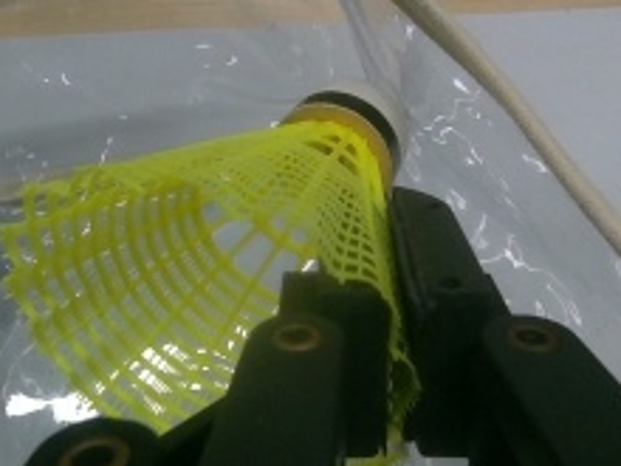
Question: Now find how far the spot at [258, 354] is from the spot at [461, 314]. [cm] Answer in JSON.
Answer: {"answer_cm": 2.6}

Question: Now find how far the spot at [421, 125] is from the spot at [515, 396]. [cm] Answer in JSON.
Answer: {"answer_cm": 29.6}

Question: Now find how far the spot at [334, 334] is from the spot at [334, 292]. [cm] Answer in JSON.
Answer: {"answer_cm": 1.3}

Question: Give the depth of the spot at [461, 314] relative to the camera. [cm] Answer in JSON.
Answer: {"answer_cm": 7.8}

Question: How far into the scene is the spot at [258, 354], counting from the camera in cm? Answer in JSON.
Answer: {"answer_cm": 7.1}

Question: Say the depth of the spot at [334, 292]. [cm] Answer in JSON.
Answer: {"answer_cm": 8.6}

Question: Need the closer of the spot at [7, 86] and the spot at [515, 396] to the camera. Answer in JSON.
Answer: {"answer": "spot at [515, 396]"}

